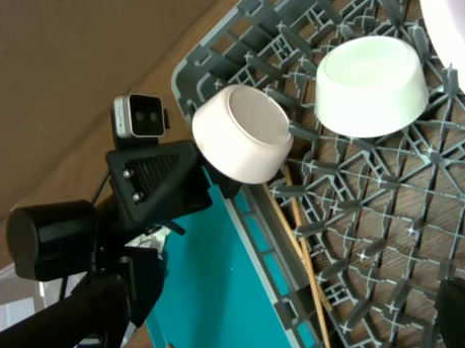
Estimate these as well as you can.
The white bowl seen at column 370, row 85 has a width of 4 inches.
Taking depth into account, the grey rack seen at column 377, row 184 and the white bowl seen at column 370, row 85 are 5 inches apart.
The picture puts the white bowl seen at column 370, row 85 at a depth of 12 inches.
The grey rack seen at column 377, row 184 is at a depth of 16 inches.
